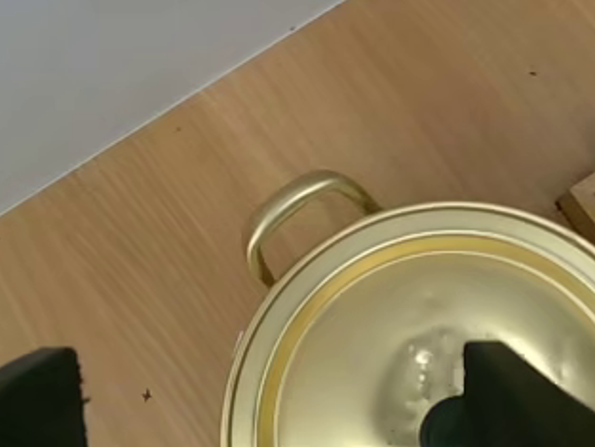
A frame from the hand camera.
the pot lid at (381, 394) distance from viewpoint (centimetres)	27.1
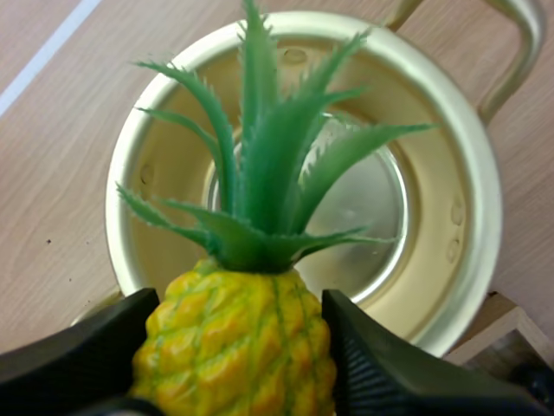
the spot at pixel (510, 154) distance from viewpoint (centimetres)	18.5
